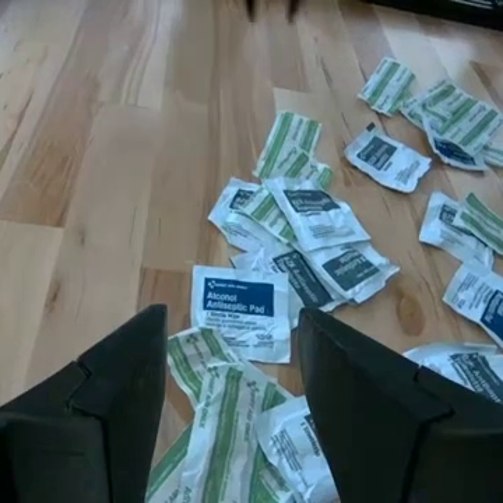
The white antiseptic pad packet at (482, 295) is out of line with the gripper, and to fix that it must be moved in the image to the left.
The horizontal direction the white antiseptic pad packet must move in the image to reach the blue label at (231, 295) is left.
